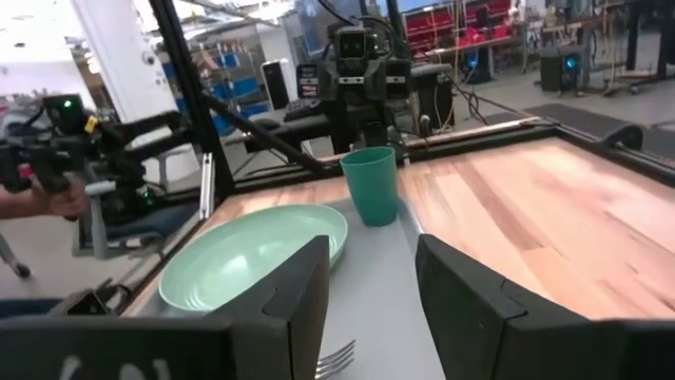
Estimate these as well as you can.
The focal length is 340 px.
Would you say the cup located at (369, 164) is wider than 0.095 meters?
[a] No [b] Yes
a

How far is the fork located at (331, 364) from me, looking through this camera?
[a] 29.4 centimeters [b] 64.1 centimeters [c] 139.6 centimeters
a

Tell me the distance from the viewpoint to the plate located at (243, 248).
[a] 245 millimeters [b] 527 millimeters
b

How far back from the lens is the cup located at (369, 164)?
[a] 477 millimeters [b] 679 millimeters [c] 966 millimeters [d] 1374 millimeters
a

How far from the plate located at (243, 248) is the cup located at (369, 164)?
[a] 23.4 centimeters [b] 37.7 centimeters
a

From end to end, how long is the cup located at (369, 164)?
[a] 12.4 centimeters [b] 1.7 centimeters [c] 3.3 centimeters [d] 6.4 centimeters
a

